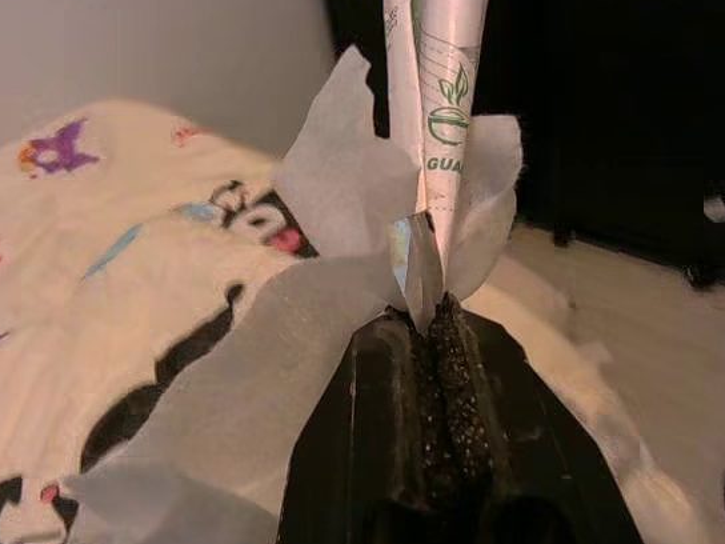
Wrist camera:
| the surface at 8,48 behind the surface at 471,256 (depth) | 74.1 cm |
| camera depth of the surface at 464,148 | 11.4 cm |
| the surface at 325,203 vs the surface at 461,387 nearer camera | the surface at 461,387 |
